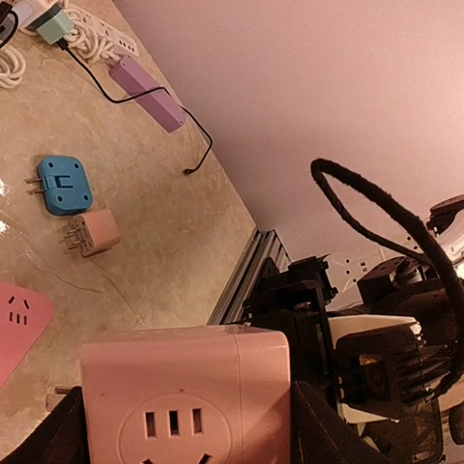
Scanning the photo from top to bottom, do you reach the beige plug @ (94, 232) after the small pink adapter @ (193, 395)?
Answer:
no
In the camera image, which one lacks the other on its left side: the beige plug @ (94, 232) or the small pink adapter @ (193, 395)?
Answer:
the beige plug
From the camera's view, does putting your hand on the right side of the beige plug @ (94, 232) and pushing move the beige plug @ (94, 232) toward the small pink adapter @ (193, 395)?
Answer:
no
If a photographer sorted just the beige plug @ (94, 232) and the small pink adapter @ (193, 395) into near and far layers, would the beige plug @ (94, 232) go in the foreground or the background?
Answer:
the background
